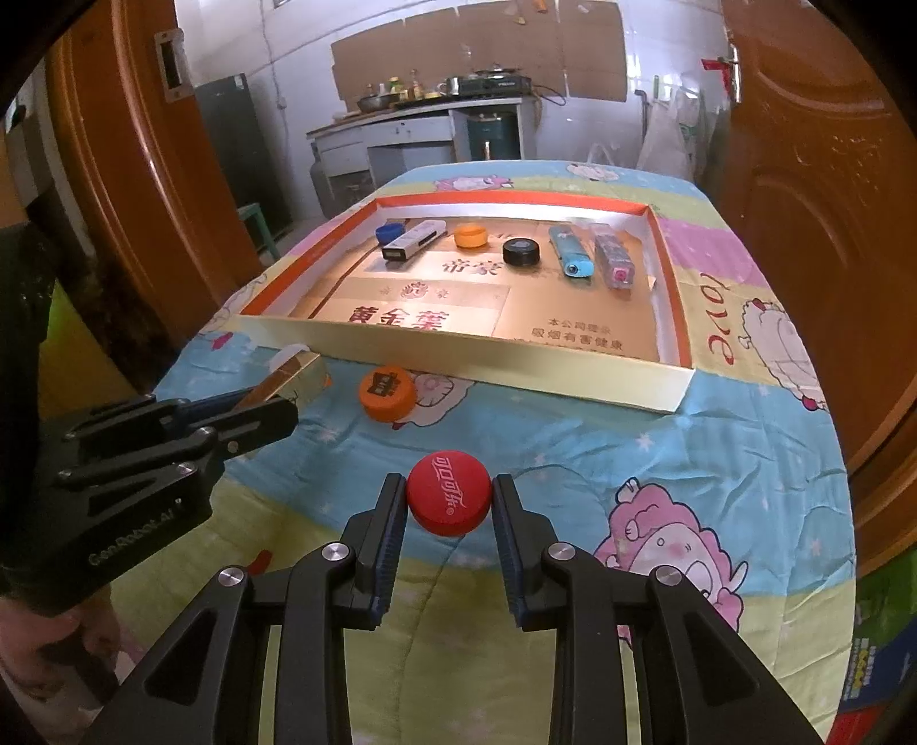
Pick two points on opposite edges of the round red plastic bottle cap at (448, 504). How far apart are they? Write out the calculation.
True size: about 3.0 cm
Endpoints: (447, 537), (450, 450)
Apparent size = sqrt((450 - 447)^2 + (537 - 450)^2) = 87 px
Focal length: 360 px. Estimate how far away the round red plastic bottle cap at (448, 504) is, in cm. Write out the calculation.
Distance = focal length * true size / apparent size = 360 * 3.0 / 87 = 12.4 cm
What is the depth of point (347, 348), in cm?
21.1
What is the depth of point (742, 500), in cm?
11.9
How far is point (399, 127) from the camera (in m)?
1.372
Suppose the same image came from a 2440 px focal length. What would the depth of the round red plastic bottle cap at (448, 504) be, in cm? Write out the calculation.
Distance = focal length * true size / apparent size = 2440 * 3.0 / 87 = 84.1 cm
